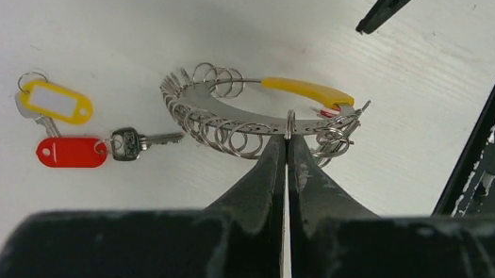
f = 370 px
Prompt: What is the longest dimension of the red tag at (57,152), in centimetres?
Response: about 5.0 centimetres

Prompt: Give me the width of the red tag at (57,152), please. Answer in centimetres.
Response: about 2.2 centimetres

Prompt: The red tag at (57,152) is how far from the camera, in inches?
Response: about 10.2 inches

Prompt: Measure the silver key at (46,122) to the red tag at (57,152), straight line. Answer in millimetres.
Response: about 23 millimetres

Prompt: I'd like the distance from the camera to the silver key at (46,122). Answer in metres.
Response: about 0.261 metres

